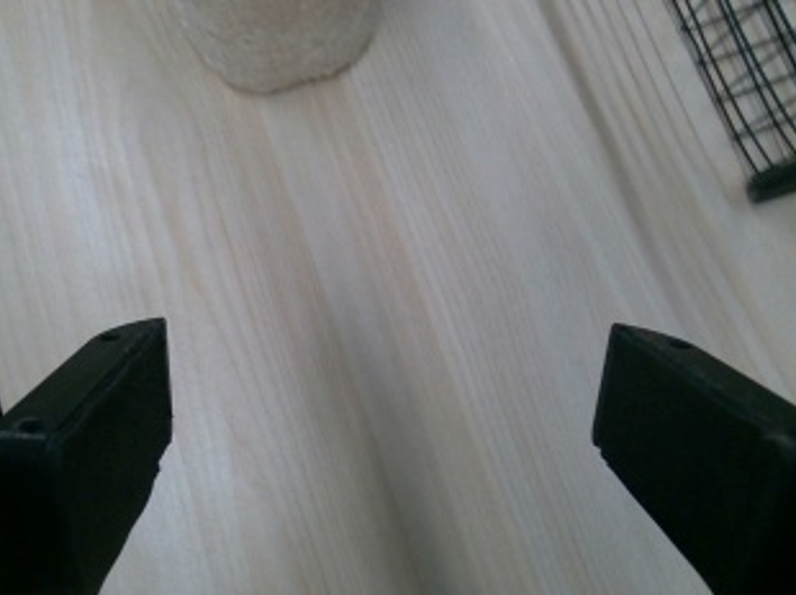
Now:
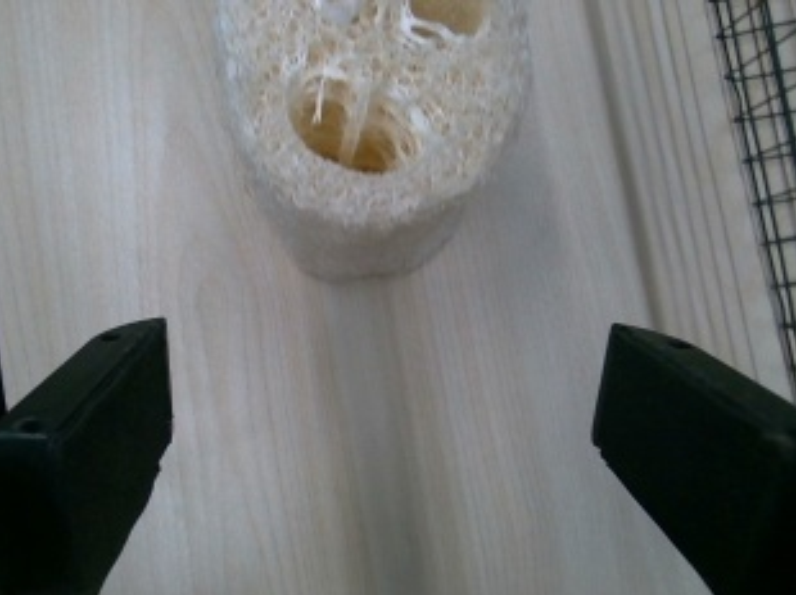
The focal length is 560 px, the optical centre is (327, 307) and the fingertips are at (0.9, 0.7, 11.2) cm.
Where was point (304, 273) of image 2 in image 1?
[239, 92]
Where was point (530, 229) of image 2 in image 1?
[446, 21]
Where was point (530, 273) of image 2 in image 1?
[454, 59]
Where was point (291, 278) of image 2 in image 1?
[228, 101]
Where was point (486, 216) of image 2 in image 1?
[403, 14]
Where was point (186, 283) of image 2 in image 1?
[128, 122]
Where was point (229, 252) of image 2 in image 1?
[165, 89]
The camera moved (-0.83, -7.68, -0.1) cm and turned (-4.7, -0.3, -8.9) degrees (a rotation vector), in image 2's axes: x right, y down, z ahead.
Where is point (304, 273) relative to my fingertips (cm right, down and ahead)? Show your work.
Match in image 1: (239, 92)
Lens distortion: small
Corrected for the turn = (239, 92) rotated by (4.7, 0.3, 8.9) degrees = (278, 26)
Parallax in y = 26 - 273 = -247 px
Pixels from centre = 26 - 307 = -281 px
Depth = (focal length * move down - pixels from centre * move ahead) / parallax = (560 * (-7.68) - (-281) * (-0.1)) / (-247) = (-4300.8 - 28.1) / (-247) = -4328.9 / (-247) = 17.5 cm
Right of the camera = (x - centre x) * depth / focal length = (304 - 327) * 17.5 / 560 = -0.7 cm
Down from the camera = (y - centre y) * depth / focal length = (273 - 307) * 17.5 / 560 = -1.1 cm
Offset = (right, down, depth) - fingertips = (-0.7, -1.1, 17.5) - (0.9, 0.7, 11.2) = (-1.6, -1.8, 6.3) cm
Between the fingers? no
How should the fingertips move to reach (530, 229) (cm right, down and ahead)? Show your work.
Match in image 1: (446, 21)
Lens distortion: small
Corrected for the turn = (446, 21) rotated by (4.7, 0.3, 8.9) degrees = (503, -16)
Parallax in y = -16 - 229 = -245 px
Pixels from centre = -16 - 307 = -323 px
Depth = (focal length * move down - pixels from centre * move ahead) / parallax = (560 * (-7.68) - (-323) * (-0.1)) / (-245) = (-4300.8 - 32.3) / (-245) = -4333.1 / (-245) = 17.7 cm
Right of the camera = (x - centre x) * depth / focal length = (530 - 327) * 17.7 / 560 = 6.4 cm
Down from the camera = (y - centre y) * depth / focal length = (229 - 307) * 17.7 / 560 = -2.5 cm
Offset = (right, down, depth) - fingertips = (6.4, -2.5, 17.7) - (0.9, 0.7, 11.2) = (5.5, -3.2, 6.5) cm
Between the fingers? no
